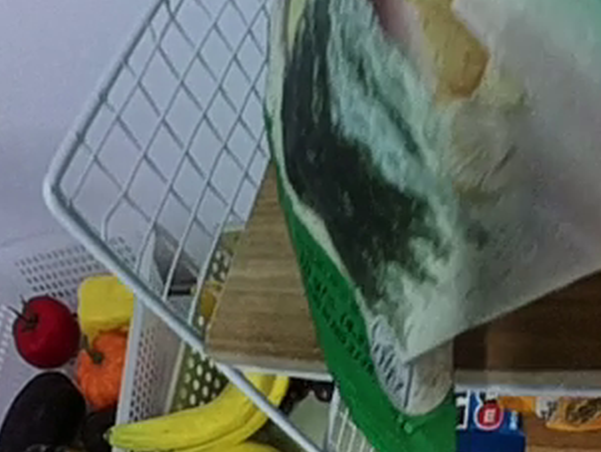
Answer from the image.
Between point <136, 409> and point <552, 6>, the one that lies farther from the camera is point <136, 409>.
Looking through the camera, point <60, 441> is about 65.9cm away.
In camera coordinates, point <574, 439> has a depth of 28.3cm.
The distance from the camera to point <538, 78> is 8.3cm.
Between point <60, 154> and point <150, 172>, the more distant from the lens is point <150, 172>.
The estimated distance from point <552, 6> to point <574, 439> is 25.6cm.
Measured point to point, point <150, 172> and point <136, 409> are 22.0cm apart.
